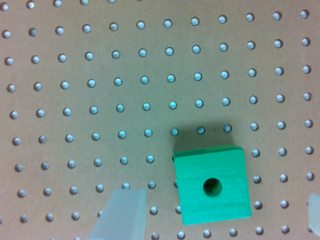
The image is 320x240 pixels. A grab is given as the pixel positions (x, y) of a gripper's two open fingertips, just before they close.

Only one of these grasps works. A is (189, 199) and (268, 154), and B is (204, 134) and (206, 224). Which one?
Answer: B

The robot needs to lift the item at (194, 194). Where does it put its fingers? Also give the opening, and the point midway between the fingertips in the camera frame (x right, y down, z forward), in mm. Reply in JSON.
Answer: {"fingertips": [[165, 185], [253, 173]], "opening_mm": 82, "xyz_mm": [45, 56, 287]}

